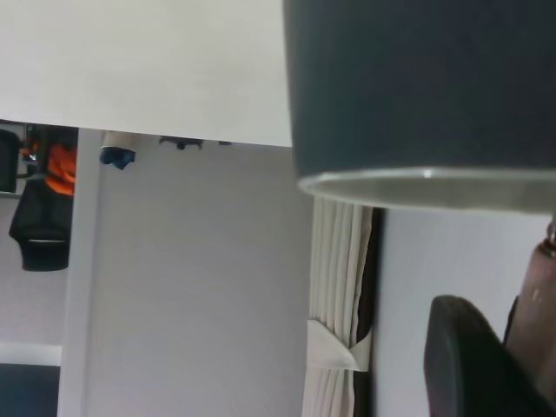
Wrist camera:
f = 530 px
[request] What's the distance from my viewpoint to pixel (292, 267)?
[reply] 1.524 meters
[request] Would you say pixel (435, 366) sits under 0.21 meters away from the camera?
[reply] yes
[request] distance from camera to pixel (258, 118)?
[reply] 0.485 meters
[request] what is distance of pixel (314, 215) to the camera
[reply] 1.391 meters
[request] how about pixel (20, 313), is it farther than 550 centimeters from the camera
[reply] no
